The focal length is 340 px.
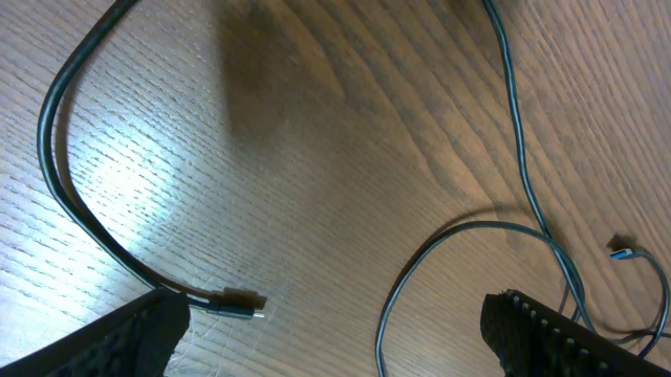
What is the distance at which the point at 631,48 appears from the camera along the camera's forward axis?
0.703 feet

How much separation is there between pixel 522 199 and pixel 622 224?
0.371ft

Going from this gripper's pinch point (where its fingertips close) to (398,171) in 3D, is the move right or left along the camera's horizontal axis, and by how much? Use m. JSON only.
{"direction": "right", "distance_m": 0.037}

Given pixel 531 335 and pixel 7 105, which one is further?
pixel 7 105

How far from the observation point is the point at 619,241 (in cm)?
28.2

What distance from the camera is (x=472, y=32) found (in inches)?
7.17

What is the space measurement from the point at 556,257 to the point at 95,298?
1.025 feet

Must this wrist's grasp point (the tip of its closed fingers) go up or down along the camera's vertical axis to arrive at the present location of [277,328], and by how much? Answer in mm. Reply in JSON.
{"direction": "down", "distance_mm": 57}

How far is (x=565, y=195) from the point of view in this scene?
0.805 feet

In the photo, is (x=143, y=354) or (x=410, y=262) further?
(x=410, y=262)

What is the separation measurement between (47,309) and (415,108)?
22.2 centimetres

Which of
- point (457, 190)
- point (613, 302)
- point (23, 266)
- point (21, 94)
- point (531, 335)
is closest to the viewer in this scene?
point (531, 335)

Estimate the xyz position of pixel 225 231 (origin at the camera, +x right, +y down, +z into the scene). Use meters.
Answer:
(-0.061, 0.024, 0.186)

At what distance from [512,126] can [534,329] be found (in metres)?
0.162

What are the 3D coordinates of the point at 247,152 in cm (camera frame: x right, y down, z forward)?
(-4.6, -1.9, 17.4)

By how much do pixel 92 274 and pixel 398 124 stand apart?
0.594 ft

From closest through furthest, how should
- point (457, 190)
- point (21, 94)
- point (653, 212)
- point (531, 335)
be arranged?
1. point (531, 335)
2. point (21, 94)
3. point (457, 190)
4. point (653, 212)

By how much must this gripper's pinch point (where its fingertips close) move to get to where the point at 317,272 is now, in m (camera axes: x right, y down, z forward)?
(-0.012, 0.019, 0.117)

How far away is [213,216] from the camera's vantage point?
18.1 cm

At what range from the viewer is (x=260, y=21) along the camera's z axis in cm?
15.4

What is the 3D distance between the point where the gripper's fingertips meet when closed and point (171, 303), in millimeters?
47

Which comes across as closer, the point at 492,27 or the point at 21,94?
the point at 21,94

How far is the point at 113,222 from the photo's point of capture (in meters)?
0.169

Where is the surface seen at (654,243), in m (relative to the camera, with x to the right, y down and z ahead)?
(0.279, 0.048, 0.296)

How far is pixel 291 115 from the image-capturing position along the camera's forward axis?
173 millimetres

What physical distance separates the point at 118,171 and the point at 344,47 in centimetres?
12.4

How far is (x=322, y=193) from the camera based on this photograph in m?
0.193
